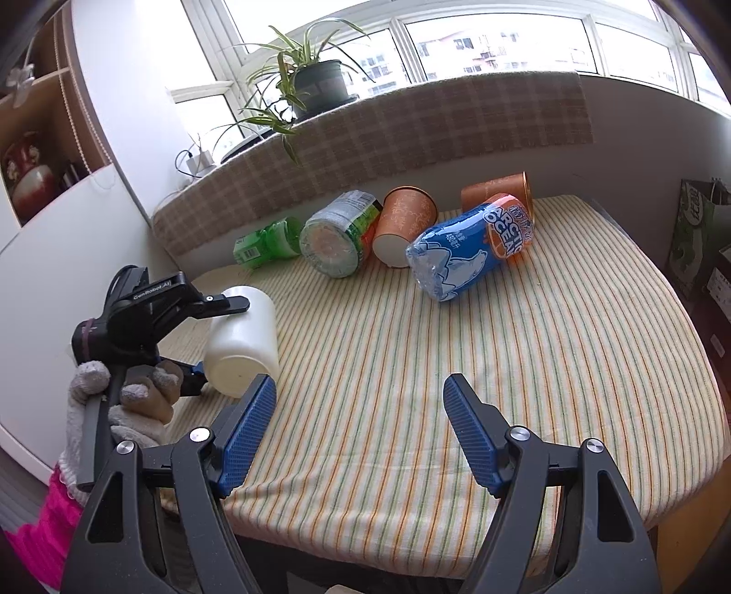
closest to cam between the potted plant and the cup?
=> The cup.
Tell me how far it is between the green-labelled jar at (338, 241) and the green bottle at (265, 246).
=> Approximately 17.5 cm.
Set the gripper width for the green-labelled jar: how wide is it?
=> Approximately 7.7 cm.
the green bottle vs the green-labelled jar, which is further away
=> The green bottle.
